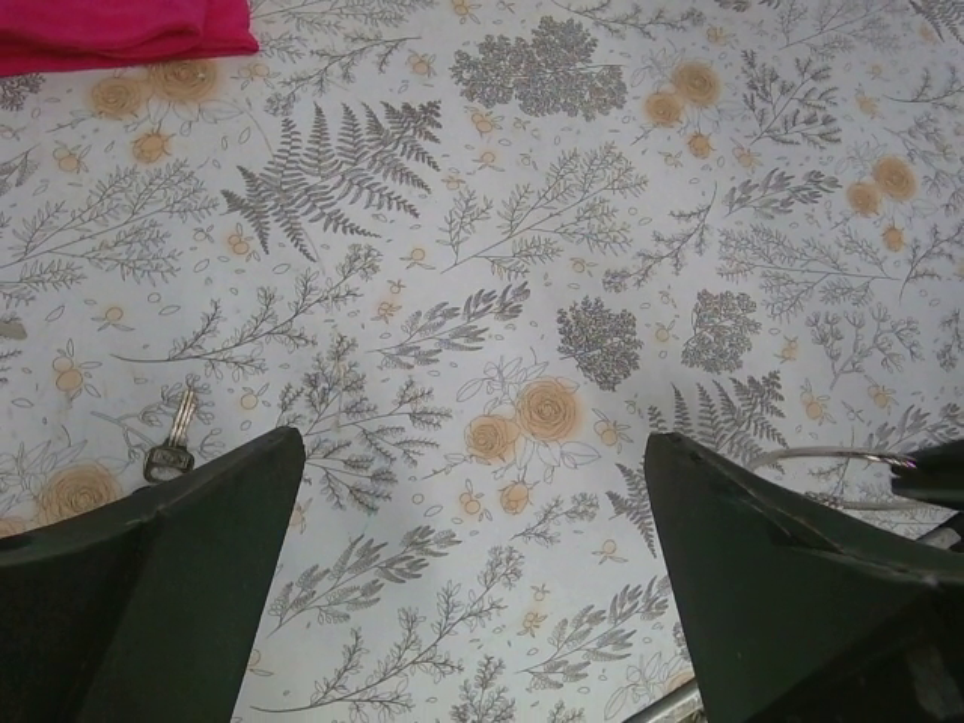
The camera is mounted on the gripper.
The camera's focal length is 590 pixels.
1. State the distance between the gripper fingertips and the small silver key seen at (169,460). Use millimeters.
235
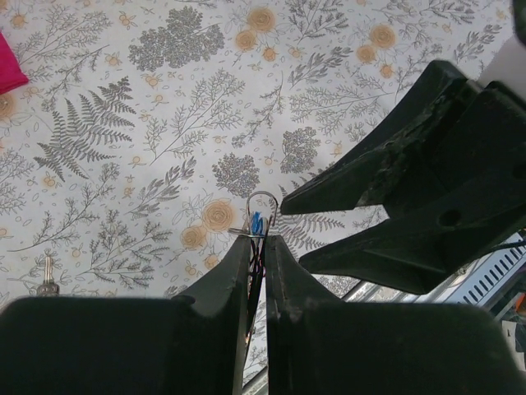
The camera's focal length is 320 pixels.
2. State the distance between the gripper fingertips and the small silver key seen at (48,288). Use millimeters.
347
